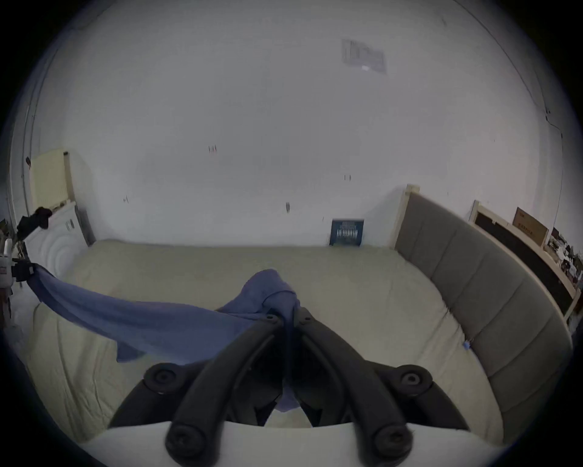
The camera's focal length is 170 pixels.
[request] What is the depth value of pixel <385, 178> in m?
[reply] around 0.742 m
[request] Determine whether pixel <381, 214> or pixel <366, 344> is closer to the camera.
[reply] pixel <366, 344>
[request] Please compute the straight-line distance between pixel <323, 339> and pixel <303, 138>. Use m.
[reply] around 0.726 m
[request] Depth estimate for pixel <303, 138>, please. Use m.
[reply] around 0.645 m
[request] Depth-wise, which is further back, pixel <152, 298> or pixel <323, 339>?
[reply] pixel <152, 298>
[request] What's the range from the camera to pixel <213, 148> in m?
[reply] around 0.631 m
